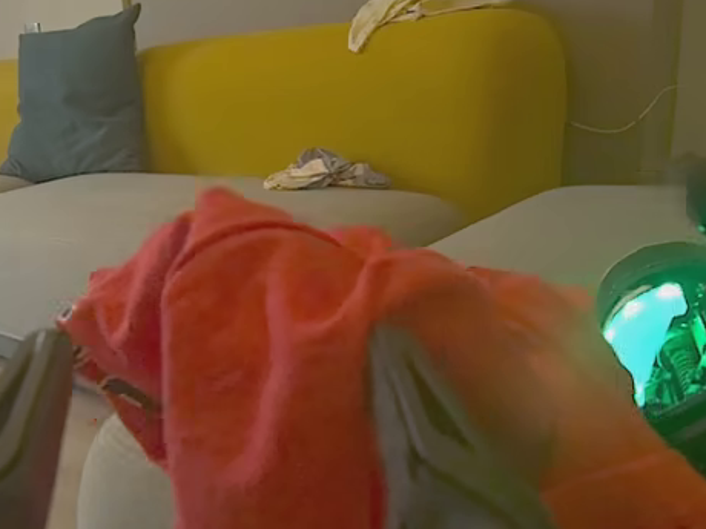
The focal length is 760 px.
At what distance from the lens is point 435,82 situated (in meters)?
1.433

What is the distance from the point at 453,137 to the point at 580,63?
32.7 centimetres

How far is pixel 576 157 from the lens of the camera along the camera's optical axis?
1.599 metres

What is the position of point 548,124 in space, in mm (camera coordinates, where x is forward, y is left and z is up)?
(1513, -367, 268)

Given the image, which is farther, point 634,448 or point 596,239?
point 596,239

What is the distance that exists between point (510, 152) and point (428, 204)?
8.44 inches

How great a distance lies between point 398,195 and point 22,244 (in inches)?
27.89

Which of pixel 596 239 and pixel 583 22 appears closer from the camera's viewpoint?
pixel 596 239

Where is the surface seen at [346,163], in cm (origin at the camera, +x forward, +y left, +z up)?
(144.6, 1.8, 19.2)

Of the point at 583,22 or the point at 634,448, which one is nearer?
the point at 634,448

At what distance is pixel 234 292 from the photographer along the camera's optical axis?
137 mm

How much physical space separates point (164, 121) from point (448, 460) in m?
1.840

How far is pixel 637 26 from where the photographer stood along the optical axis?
1478 millimetres

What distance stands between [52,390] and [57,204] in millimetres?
1499

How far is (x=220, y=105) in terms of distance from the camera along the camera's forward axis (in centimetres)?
172.1

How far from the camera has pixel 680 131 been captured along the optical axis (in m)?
1.705

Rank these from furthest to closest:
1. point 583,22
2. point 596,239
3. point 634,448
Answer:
1. point 583,22
2. point 596,239
3. point 634,448

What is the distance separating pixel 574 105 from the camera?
1573 mm

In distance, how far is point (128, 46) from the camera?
6.031ft

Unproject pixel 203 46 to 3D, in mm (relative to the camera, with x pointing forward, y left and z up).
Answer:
(1785, 363, 526)

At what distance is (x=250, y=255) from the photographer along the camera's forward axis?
140 mm

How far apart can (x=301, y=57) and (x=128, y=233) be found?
599mm

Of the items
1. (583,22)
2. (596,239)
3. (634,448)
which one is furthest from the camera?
(583,22)
